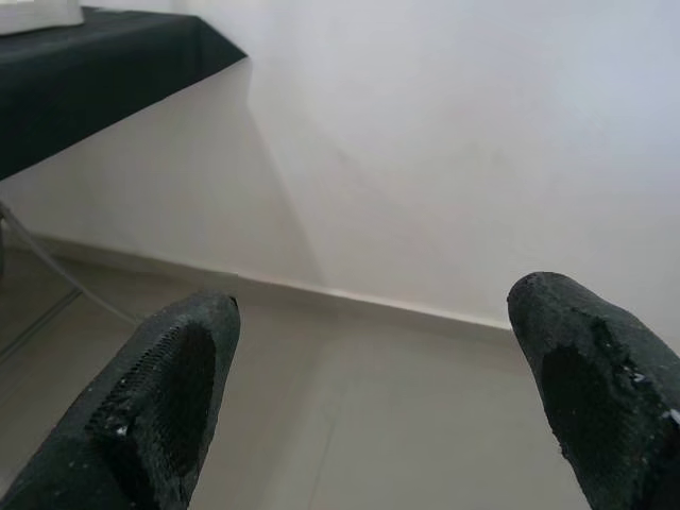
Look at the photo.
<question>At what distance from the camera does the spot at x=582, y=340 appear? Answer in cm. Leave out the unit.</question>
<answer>7.3</answer>
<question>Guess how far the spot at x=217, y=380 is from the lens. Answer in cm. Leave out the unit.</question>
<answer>8.6</answer>
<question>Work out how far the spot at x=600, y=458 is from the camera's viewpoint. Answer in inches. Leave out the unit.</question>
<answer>2.7</answer>
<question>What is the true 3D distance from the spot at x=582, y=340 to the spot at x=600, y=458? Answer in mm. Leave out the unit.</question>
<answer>18</answer>
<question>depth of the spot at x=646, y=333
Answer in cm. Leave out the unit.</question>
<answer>6.9</answer>
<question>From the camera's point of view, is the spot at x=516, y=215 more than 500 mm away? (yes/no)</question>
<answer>Yes</answer>
